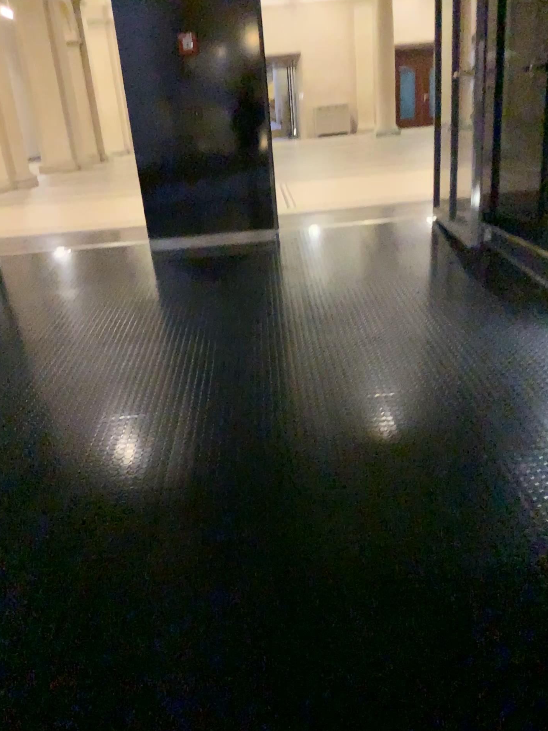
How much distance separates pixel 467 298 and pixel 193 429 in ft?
6.19

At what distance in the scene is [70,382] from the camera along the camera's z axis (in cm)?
283

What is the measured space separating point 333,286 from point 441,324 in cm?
93

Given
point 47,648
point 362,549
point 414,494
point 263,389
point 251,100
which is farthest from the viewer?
point 251,100

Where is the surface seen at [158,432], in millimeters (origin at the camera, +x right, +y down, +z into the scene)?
(-450, 262, 2417)

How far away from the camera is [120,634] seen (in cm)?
154

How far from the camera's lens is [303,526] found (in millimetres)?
1870

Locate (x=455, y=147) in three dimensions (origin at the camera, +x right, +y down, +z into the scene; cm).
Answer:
(116, -139, 394)

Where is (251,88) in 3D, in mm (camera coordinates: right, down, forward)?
(-167, -2065, 4593)

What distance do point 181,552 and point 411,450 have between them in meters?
0.89

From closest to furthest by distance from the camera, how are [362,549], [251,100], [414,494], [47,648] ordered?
[47,648] < [362,549] < [414,494] < [251,100]

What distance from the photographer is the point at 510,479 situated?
2.01 meters

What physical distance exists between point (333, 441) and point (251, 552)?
2.07 feet

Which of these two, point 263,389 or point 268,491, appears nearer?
point 268,491

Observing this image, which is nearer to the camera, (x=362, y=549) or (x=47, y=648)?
(x=47, y=648)

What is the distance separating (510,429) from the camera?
7.43 feet

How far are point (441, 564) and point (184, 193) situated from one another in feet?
12.9

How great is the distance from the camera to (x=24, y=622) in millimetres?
1613

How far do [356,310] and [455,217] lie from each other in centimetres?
111

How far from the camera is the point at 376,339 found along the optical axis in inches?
123

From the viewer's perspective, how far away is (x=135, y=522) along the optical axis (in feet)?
6.38

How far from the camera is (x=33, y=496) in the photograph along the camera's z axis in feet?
6.92

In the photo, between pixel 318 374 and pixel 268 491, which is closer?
pixel 268 491
